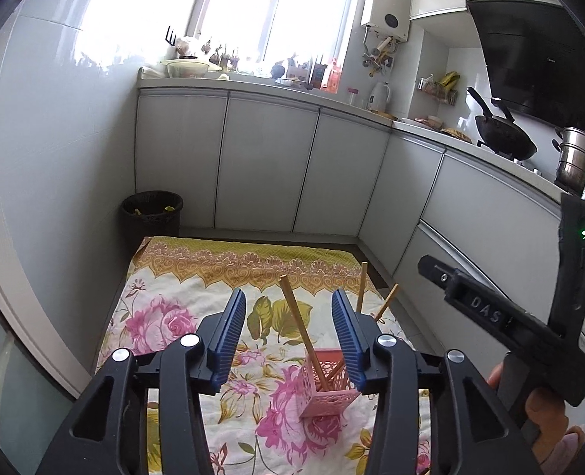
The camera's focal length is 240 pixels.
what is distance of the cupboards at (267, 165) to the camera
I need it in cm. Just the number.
103.0

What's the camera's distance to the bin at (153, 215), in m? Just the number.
0.714

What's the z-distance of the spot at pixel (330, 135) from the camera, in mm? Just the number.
1023

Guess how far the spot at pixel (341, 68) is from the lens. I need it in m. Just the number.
1.315

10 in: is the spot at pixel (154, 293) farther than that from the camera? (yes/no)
Yes

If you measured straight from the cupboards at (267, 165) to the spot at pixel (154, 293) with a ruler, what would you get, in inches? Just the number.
30.2

